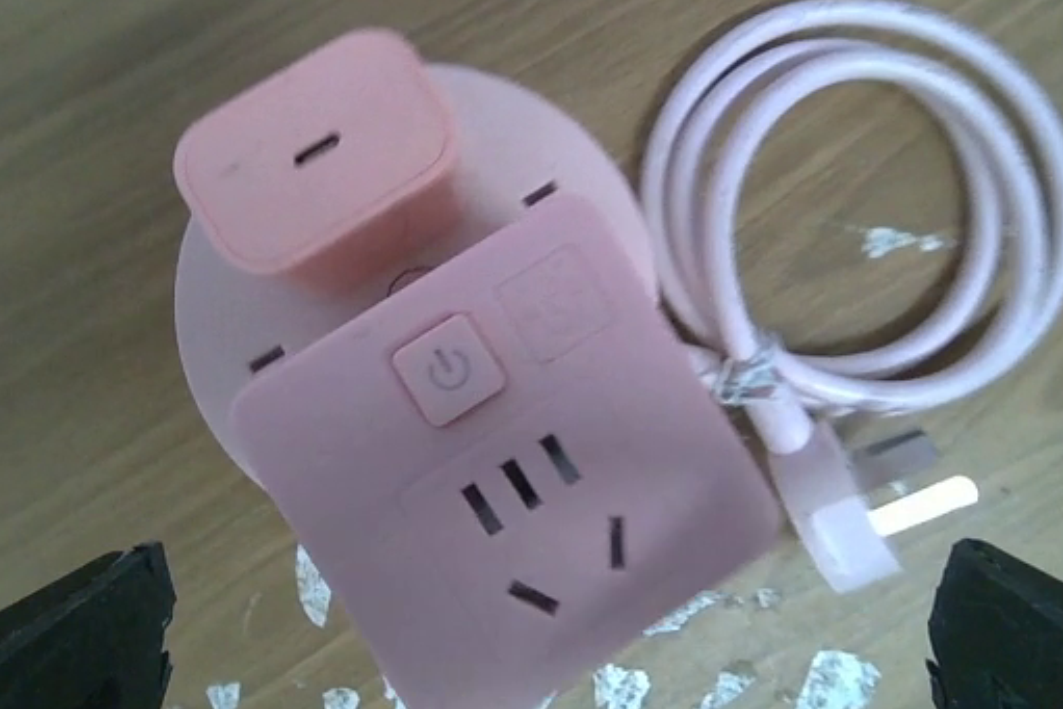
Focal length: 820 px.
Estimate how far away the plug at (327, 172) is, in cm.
12.9
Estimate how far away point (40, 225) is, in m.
0.191
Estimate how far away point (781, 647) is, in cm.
20.4
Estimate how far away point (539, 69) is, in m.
0.203
